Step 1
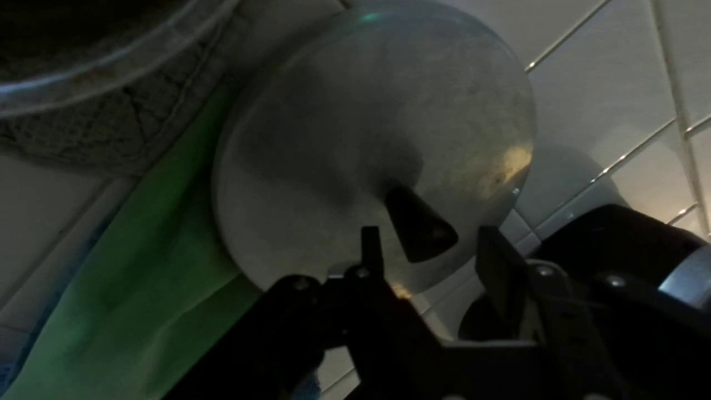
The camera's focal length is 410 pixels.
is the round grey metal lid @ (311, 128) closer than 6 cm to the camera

No

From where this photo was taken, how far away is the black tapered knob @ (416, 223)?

~16 cm

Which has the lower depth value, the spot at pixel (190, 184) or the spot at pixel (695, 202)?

The spot at pixel (190, 184)

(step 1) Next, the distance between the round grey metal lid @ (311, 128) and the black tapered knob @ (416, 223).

~5 cm

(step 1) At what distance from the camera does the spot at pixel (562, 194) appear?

~27 cm

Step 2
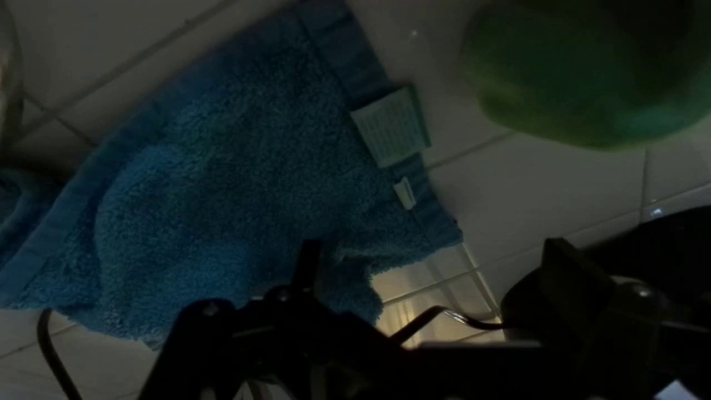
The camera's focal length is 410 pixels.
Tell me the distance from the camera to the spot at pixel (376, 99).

~16 cm

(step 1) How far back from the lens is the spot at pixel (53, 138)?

~14 cm

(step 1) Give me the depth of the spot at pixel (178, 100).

~15 cm

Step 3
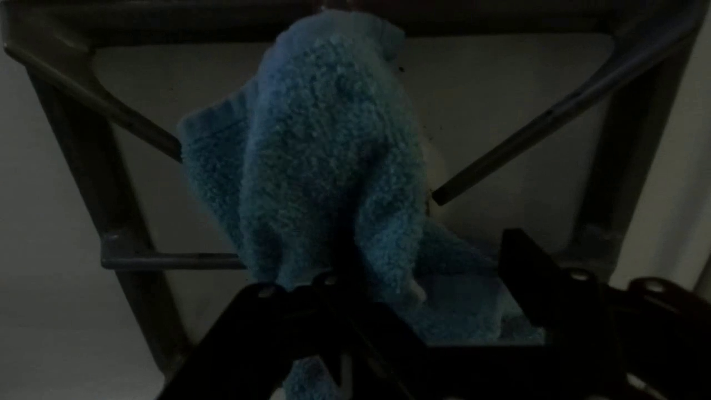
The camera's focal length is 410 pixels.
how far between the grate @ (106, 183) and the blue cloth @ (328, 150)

~14 cm

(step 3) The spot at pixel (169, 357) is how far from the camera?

~26 cm

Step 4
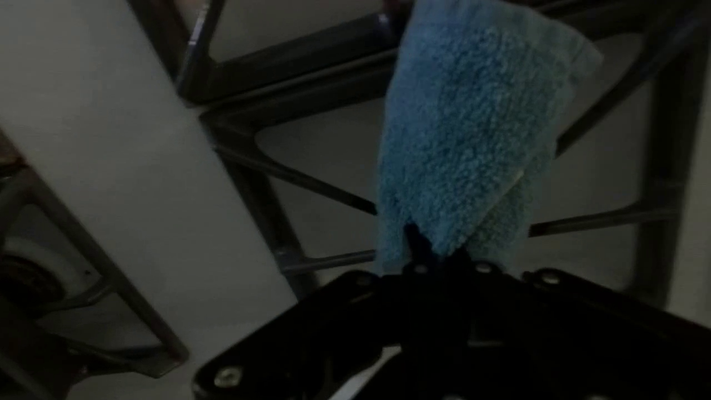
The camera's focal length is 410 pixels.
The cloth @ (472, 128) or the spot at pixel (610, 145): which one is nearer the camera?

The cloth @ (472, 128)

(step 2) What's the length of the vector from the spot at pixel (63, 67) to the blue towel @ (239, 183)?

~7 cm

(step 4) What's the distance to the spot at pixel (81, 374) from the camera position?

~38 cm

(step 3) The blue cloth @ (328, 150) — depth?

~13 cm

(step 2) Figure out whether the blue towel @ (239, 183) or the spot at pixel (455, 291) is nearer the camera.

The blue towel @ (239, 183)

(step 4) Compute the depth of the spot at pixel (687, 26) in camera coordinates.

~18 cm

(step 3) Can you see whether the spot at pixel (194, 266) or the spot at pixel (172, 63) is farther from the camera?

The spot at pixel (194, 266)

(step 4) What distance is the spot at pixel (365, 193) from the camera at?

~27 cm

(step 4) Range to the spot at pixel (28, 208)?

~31 cm

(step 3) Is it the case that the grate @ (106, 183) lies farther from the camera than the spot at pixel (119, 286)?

No

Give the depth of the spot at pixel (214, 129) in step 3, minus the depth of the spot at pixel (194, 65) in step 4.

-6 cm

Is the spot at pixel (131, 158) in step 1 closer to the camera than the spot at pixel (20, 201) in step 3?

Yes

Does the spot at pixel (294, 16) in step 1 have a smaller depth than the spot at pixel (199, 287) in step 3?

Yes

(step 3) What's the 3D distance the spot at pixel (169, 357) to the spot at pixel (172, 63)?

~19 cm

